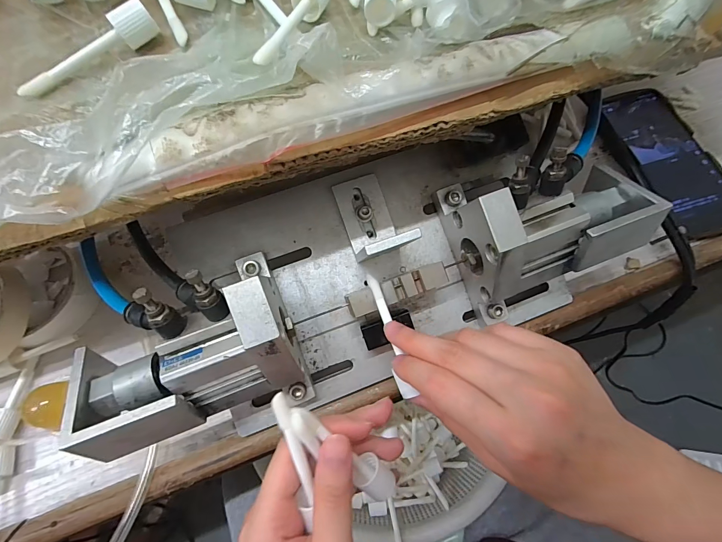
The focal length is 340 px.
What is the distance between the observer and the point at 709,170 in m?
0.337

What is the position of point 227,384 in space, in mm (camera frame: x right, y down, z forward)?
(-80, 68, 206)

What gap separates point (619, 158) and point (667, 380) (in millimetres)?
1015

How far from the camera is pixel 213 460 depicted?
25.0 centimetres

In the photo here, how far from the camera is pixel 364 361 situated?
261mm

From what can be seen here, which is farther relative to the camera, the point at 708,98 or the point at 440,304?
the point at 708,98

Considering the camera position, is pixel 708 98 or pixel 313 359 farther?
pixel 708 98

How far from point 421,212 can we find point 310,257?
94 millimetres

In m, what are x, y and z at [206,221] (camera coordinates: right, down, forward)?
(-0.114, -0.036, 0.254)

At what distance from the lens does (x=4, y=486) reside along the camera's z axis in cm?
25.0

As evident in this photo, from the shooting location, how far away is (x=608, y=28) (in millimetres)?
195

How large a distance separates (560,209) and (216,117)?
0.209 metres

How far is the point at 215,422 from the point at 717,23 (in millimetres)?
427

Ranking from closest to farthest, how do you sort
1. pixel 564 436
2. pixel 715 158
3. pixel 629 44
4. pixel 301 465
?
1. pixel 564 436
2. pixel 301 465
3. pixel 629 44
4. pixel 715 158

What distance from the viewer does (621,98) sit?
0.360m

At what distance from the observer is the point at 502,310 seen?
0.256 metres

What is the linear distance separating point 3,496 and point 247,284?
25.6 cm

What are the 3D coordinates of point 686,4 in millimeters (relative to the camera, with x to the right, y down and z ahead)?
(185, -151, 196)

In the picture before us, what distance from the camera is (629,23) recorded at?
0.648ft

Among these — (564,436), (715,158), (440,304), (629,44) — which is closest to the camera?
(564,436)

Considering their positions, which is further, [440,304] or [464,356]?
[440,304]

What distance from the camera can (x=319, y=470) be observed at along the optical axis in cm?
17.2

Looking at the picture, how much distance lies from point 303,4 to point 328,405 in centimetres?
26.3
